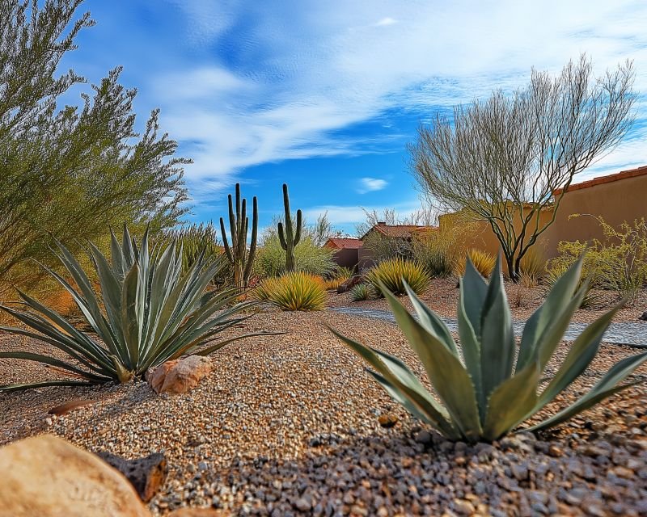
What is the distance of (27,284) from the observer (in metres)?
8.28

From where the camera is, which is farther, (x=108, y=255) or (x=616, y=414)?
(x=108, y=255)

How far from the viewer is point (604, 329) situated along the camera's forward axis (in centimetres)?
222

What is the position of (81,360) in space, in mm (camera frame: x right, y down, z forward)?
(-2071, 875, 4203)

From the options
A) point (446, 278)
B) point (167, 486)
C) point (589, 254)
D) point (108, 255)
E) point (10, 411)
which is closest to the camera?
point (167, 486)

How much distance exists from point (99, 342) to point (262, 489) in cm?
476

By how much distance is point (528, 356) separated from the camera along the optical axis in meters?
2.44

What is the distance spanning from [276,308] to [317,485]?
758 centimetres

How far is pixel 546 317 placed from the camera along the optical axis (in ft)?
8.23

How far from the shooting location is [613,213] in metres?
14.5

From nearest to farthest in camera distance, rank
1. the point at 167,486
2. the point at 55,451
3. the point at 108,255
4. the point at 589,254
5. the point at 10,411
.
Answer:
the point at 55,451 < the point at 167,486 < the point at 10,411 < the point at 108,255 < the point at 589,254

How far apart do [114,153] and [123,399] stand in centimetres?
677

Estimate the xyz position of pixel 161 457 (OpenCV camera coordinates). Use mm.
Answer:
(-791, 973, 2398)

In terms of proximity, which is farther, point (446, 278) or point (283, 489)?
point (446, 278)

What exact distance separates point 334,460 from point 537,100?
14873mm

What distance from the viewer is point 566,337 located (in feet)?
19.3

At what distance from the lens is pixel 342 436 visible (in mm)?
2605

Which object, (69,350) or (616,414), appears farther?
(69,350)

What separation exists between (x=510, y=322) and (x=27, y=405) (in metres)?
3.79

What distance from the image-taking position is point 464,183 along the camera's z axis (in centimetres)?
1568

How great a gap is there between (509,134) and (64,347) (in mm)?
13671

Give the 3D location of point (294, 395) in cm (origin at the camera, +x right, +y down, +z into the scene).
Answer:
(-19, 91, 325)

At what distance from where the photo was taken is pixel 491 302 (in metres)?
2.31
